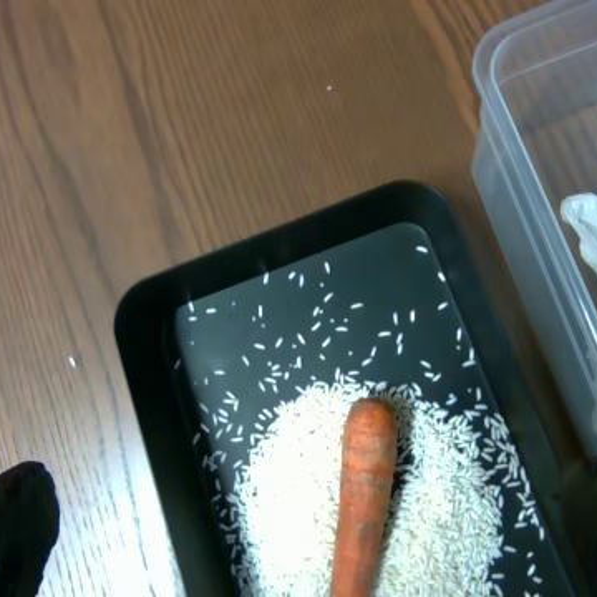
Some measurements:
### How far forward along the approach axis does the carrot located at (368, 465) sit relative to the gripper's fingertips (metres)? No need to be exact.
0.13 metres.

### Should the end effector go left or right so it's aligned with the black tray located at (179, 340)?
Left.

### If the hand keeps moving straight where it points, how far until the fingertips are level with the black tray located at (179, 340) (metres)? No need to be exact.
0.20 metres.

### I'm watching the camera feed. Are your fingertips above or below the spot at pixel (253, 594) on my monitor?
Above.

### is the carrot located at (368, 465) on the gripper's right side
Yes.

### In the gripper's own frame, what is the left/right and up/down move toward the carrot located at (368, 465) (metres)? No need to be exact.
Right 0.03 metres; down 0.12 metres.

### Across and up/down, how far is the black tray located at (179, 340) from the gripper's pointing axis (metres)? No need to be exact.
Left 0.07 metres; down 0.09 metres.

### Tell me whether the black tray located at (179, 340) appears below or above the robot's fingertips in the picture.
Above.

